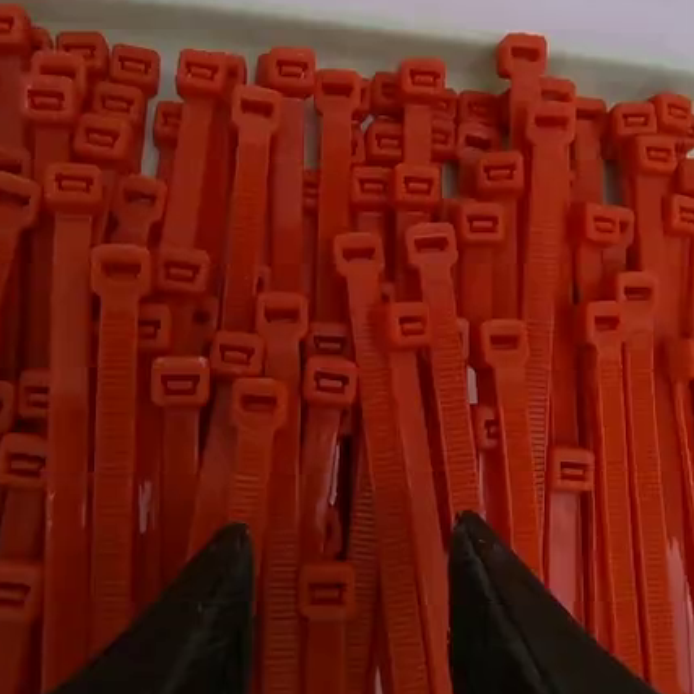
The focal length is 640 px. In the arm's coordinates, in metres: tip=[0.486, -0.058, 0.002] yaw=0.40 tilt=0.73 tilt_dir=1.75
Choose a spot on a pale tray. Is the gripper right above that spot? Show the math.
Pale tray: pixel (369, 36)
Spot straight below the gripper: (338, 543)
Gap right in the picture ≈ 0.005 m
Gap up in the picture ≈ 0.100 m
Picture right, in the arm's axes = (cos(yaw), sin(yaw)) = (cos(0.40), sin(0.40)) = (0.921, 0.389)
Picture up, in the arm's axes = (-sin(yaw), cos(yaw)) = (-0.389, 0.921)
Move = gap right × picture right + gap up × picture up = 0.005 × (0.921, 0.389) + 0.100 × (-0.389, 0.921) = (-0.034, 0.094) m
Goal = tip + move = (0.486, -0.058) + (-0.034, 0.094) = (0.452, 0.036) m
Length of the move = √((-0.034)² + 0.094²) = 0.100 m
Lined up (within 0.02 m)? 0.100 ≥ 0.02, so no
